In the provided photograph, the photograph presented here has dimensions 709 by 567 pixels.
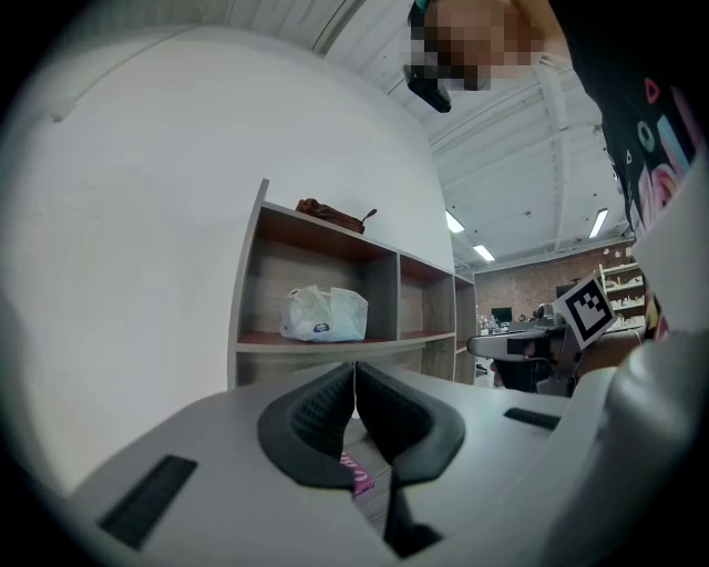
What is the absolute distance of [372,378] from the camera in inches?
3.47

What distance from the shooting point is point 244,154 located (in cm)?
32.9

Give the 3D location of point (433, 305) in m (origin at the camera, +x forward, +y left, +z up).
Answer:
(0.610, -0.311, -0.089)

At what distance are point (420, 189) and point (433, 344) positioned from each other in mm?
771

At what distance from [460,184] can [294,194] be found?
8.093ft

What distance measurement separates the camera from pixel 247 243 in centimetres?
21.5

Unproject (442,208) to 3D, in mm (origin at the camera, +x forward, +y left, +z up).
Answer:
(935, -562, 466)

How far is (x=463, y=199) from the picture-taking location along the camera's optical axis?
2143mm

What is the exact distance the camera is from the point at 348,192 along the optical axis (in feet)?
1.66

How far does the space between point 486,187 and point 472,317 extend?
2299 millimetres

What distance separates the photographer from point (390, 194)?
0.63 m

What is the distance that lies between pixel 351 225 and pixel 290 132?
1.409 ft

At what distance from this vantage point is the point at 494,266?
389.8 centimetres

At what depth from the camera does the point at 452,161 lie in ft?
5.16

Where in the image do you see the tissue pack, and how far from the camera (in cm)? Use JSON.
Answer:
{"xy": [322, 316], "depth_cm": 28.1}

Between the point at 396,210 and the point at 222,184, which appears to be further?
the point at 396,210

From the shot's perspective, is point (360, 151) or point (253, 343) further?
point (360, 151)

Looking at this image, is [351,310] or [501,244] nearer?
[351,310]
